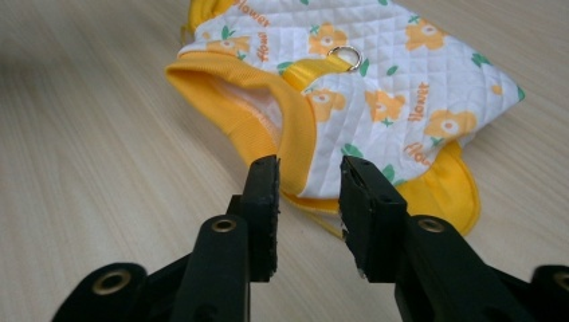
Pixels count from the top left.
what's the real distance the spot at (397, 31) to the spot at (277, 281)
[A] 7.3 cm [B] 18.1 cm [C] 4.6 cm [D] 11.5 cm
[B]
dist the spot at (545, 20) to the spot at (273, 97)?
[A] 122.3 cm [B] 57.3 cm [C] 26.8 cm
[C]
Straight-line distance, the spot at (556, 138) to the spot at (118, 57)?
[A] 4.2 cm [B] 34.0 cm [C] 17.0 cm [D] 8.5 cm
[B]
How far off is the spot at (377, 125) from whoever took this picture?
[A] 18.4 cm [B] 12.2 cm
[A]
